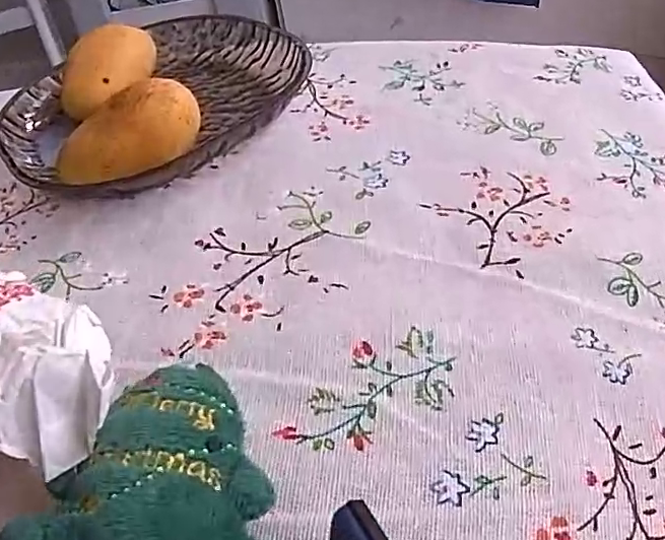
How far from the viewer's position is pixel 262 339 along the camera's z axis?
0.601ft

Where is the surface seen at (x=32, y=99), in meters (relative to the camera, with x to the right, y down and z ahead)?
(-0.151, -0.094, 0.293)

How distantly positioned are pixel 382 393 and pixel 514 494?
4.5cm

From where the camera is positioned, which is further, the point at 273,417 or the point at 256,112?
the point at 256,112

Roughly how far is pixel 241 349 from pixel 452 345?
0.062 m

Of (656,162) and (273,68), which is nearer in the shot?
(656,162)

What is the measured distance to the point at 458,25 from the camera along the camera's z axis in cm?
108.6

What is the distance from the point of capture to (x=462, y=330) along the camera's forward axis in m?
0.181

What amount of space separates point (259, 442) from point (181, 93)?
0.480ft

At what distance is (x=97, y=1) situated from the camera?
1.041 meters

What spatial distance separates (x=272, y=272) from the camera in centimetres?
20.4

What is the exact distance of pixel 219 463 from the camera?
0.425 feet

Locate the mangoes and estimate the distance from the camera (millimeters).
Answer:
(126, 105), 233 millimeters

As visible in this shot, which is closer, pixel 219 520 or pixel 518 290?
pixel 219 520

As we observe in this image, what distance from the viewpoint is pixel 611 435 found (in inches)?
5.96

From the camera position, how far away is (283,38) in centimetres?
29.4

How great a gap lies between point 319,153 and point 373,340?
99mm

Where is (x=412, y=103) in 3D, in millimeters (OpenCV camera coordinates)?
(39, -75, 276)
